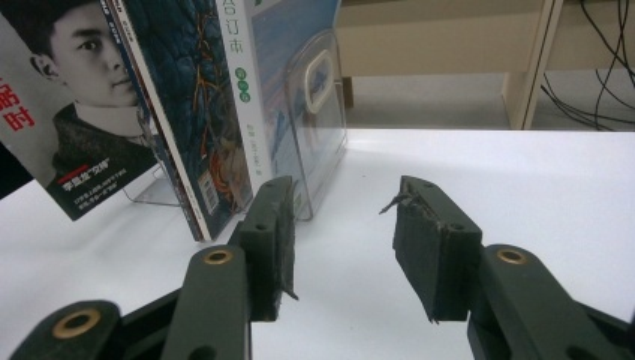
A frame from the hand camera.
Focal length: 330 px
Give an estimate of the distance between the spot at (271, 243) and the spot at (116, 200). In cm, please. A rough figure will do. approximately 39 cm
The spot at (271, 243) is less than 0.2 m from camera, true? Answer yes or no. yes
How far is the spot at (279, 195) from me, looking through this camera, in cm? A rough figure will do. approximately 9 cm
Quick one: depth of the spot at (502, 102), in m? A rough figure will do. approximately 1.85 m
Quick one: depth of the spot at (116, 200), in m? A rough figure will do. approximately 0.39 m
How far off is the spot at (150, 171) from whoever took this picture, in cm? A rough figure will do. approximately 44 cm
